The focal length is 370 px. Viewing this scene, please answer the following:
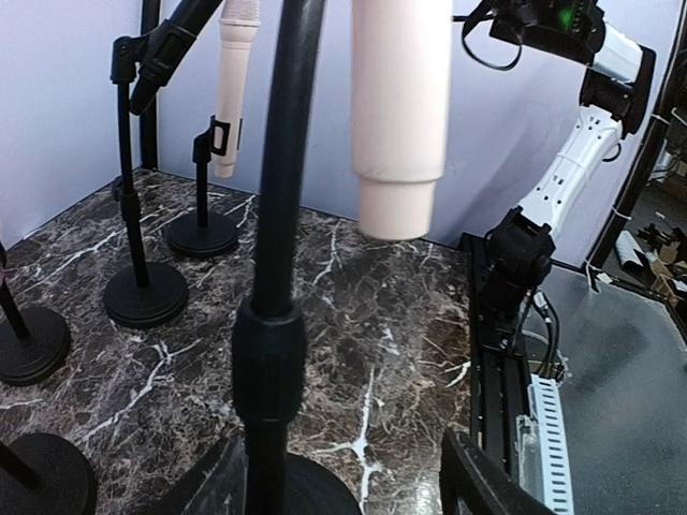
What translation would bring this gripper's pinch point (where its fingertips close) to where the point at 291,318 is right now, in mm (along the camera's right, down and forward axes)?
(-15, -37, 15)

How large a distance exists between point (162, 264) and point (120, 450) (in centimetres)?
25.8

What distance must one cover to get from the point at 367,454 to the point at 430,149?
0.30 metres

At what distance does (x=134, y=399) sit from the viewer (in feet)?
1.01

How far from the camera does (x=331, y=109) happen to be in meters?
0.64

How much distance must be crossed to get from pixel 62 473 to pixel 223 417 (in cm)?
16.4

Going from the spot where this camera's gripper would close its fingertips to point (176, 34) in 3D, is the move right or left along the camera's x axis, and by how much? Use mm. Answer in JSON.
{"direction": "left", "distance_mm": 138}

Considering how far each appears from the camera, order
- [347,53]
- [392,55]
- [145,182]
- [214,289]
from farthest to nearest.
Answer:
1. [145,182]
2. [347,53]
3. [214,289]
4. [392,55]

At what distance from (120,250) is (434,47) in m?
0.53

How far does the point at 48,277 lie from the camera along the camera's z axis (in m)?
0.41

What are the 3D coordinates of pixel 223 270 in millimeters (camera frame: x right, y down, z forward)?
(-153, 16, 494)

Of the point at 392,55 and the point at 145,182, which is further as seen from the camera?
the point at 145,182

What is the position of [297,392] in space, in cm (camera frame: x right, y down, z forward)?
(-1.2, 4.3, 11.4)

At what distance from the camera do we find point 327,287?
1.650ft

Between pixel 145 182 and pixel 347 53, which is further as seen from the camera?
pixel 145 182

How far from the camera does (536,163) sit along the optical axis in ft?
1.94

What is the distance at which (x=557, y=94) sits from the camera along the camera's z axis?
0.52 meters

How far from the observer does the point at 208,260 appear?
0.51 m

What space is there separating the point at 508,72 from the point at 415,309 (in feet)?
1.40

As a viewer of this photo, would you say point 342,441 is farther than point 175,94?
No

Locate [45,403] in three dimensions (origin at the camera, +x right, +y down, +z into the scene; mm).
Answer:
(-291, 146, 272)

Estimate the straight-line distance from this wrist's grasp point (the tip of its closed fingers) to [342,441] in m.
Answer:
0.26

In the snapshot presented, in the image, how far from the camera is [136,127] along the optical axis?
0.72 meters

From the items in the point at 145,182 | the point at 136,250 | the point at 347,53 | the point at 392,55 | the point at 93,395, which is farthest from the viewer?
the point at 145,182

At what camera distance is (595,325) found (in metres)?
0.52

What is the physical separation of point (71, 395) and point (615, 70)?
2.239 ft

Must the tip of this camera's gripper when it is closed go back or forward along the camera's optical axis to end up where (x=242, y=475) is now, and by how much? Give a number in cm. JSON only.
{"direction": "back", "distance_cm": 1.8}
